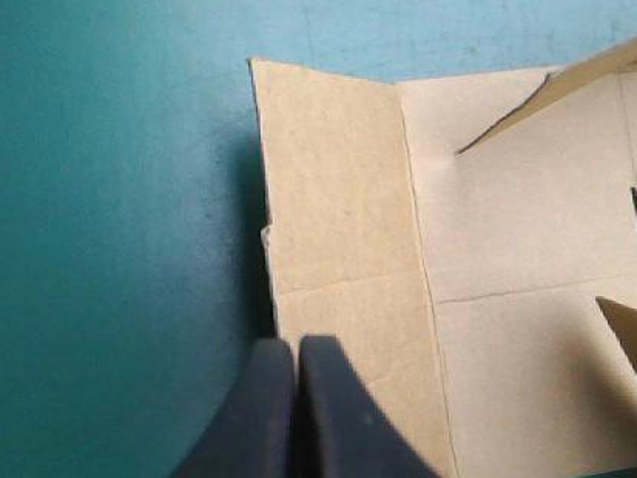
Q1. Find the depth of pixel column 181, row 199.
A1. around 31.8 centimeters

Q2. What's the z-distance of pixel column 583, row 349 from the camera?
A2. around 34.3 centimeters

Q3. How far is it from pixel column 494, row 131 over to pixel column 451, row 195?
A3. around 3.4 centimeters

